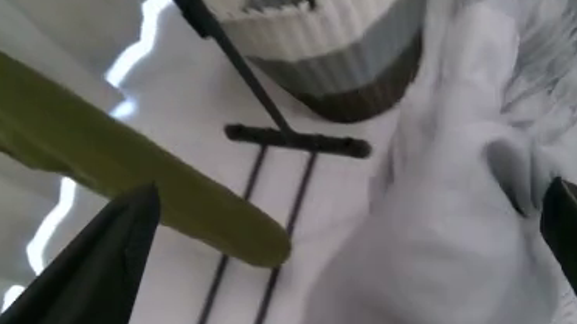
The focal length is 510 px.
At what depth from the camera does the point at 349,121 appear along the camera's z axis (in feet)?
4.211

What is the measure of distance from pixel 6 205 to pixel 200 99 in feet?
1.973

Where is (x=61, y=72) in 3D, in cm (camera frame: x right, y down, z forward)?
(-62.7, -24.6, 144.5)

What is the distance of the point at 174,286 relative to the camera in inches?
50.03

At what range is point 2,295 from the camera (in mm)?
1402

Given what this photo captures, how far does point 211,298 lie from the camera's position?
1210mm

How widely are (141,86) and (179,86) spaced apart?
0.130 meters

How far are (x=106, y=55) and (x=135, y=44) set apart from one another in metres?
0.123

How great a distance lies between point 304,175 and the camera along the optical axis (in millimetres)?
1271

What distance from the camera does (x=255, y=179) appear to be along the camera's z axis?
1.313 m

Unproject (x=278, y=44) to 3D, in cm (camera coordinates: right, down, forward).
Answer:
(-1.7, -22.0, 97.6)

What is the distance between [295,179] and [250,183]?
0.121 m

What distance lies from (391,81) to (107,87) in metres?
0.910

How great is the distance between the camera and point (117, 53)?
64.08 inches

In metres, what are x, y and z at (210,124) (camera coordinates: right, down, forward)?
(-0.218, -0.101, 1.448)

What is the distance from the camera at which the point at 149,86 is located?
62.38 inches

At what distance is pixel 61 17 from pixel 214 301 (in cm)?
88.1

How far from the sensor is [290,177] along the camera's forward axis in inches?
50.56
